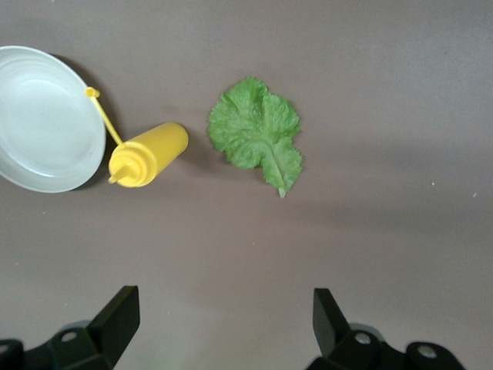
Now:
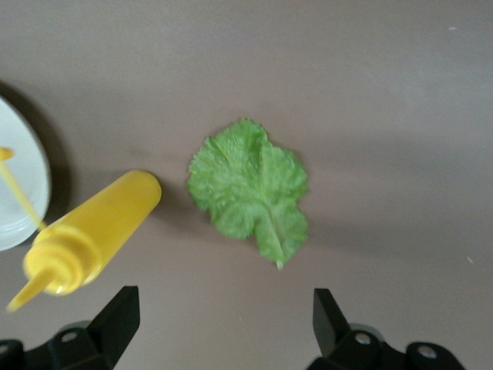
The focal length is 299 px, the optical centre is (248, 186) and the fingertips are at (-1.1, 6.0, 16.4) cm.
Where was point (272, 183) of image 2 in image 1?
[272, 125]
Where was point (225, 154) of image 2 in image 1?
[236, 104]
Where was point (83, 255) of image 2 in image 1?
[147, 161]
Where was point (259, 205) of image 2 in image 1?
[263, 143]
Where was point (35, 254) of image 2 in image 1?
[117, 158]
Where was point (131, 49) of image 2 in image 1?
[162, 28]
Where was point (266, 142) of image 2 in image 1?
[266, 92]
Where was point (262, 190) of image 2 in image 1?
[265, 131]
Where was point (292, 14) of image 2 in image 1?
out of view
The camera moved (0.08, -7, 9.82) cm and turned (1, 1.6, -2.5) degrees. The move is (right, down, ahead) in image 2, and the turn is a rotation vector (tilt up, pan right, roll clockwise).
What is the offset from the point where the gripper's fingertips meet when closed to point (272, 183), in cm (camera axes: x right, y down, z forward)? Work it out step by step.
In image 1: (272, 125)
Lens distortion: small
Without the rotation = (272, 125) rotated by (-1, -1.6, 2.5) degrees = (266, 131)
Parallax in y = 131 − 183 = -52 px
Pixels from centre = 131 − 186 = -55 px
Depth = (focal length × move down − pixels from centre × move ahead) / parallax = (299 × (-7) − (-55) × 9.82) / (-52) = (-2093 − (-540.1)) / (-52) = -1552.9 / (-52) = 29.9 cm
Right of the camera = (x − centre x) × depth / focal length = (272 − 248) × 29.9 / 299 = 2.4 cm
Down from the camera = (y − centre y) × depth / focal length = (183 − 186) × 29.9 / 299 = -0.3 cm
From the fingertips = (right, down, depth) − fingertips = (2.4, -0.3, 29.9) − (-1.1, 6.0, 16.4) = (3.5, -6.3, 13.5) cm
Would the fingertips close on that exact spot? no
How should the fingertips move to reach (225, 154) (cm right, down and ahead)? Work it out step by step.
In image 1: (236, 104)
Lens distortion: small
Without the rotation = (236, 104) rotated by (-1, -1.6, 2.5) degrees = (231, 109)
Parallax in y = 109 − 154 = -45 px
Pixels from centre = 109 − 186 = -77 px
Depth = (focal length × move down − pixels from centre × move ahead) / parallax = (299 × (-7) − (-77) × 9.82) / (-45) = (-2093 − (-756.14)) / (-45) = -1336.86 / (-45) = 29.7 cm
Right of the camera = (x − centre x) × depth / focal length = (225 − 248) × 29.7 / 299 = -2.3 cm
Down from the camera = (y − centre y) × depth / focal length = (154 − 186) × 29.7 / 299 = -3.2 cm
From the fingertips = (right, down, depth) − fingertips = (-2.3, -3.2, 29.7) − (-1.1, 6.0, 16.4) = (-1.2, -9.2, 13.3) cm
Would the fingertips close on that exact spot? no
